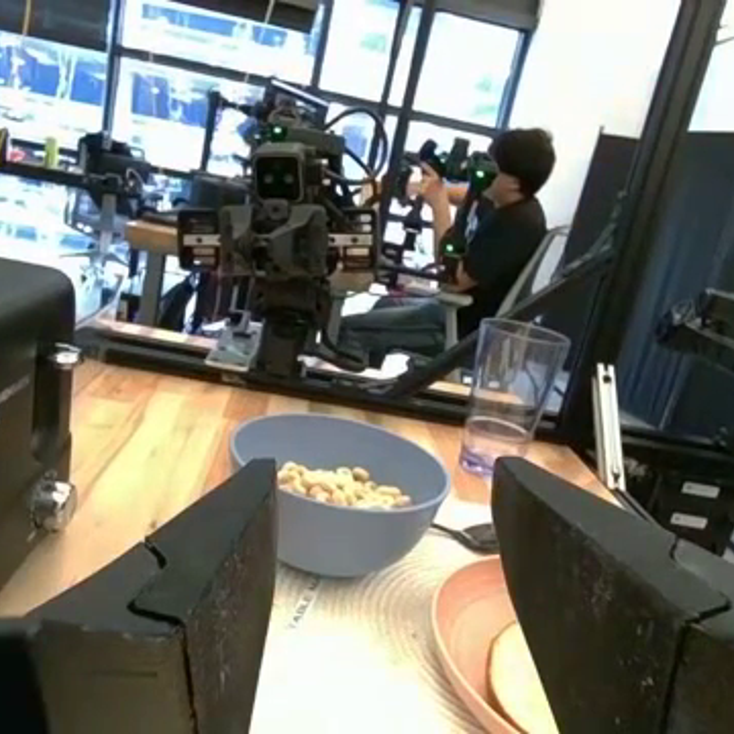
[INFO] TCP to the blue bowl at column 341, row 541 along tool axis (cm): 24
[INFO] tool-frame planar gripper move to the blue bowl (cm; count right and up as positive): 0, -17
